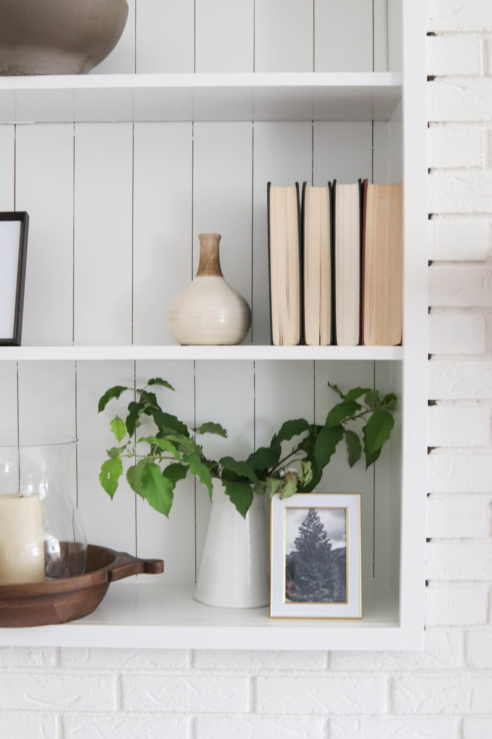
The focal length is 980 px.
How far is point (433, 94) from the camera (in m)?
1.359
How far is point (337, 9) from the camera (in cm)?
153.1
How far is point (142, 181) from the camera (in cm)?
154.4
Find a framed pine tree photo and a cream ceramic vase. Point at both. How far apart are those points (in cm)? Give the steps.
Framed pine tree photo: at (315, 556), depth ≈ 140.6 cm
Cream ceramic vase: at (235, 555), depth ≈ 143.9 cm
Offset across the image ≈ 11.7 cm
Depth offset = 143.9 - 140.6 = 3.3 cm
Total distance = sqrt(offset across the image^2 + depth offset^2) = sqrt(11.7^2 + 3.3^2) = 12.2 cm
